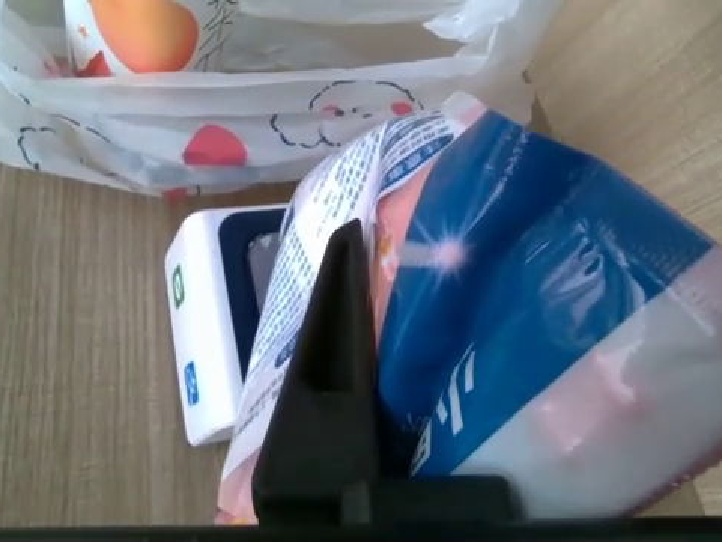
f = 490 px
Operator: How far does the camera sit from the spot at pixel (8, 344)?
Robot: It's about 19.5 centimeters away.
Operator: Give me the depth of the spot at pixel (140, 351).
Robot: Roughly 21.8 centimeters from the viewpoint.
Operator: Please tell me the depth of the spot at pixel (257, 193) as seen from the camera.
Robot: Roughly 26.9 centimeters from the viewpoint.
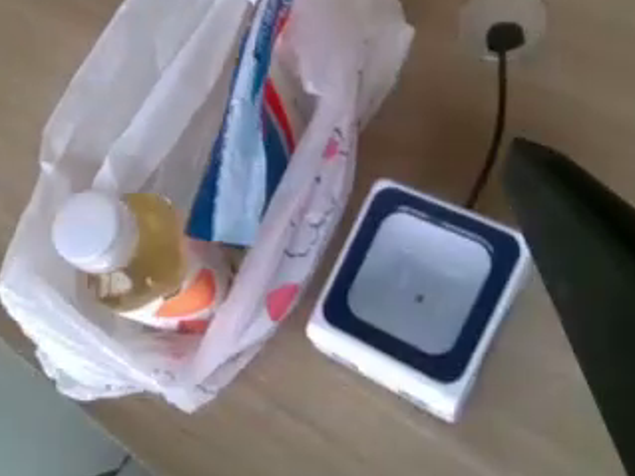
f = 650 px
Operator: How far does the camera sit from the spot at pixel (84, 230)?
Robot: It's about 31.1 centimeters away.
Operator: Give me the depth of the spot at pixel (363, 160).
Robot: Roughly 48.5 centimeters from the viewpoint.
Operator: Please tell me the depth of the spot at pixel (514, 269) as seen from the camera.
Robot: Roughly 39.0 centimeters from the viewpoint.
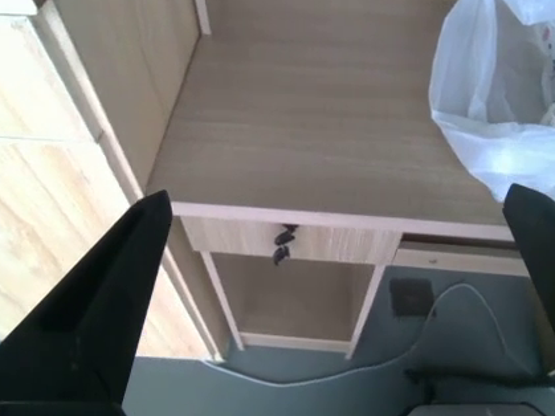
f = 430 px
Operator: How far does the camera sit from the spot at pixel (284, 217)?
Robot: It's about 51.3 centimeters away.
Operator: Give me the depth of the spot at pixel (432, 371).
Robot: Roughly 105.9 centimeters from the viewpoint.
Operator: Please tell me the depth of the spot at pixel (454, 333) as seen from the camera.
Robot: Roughly 110.9 centimeters from the viewpoint.
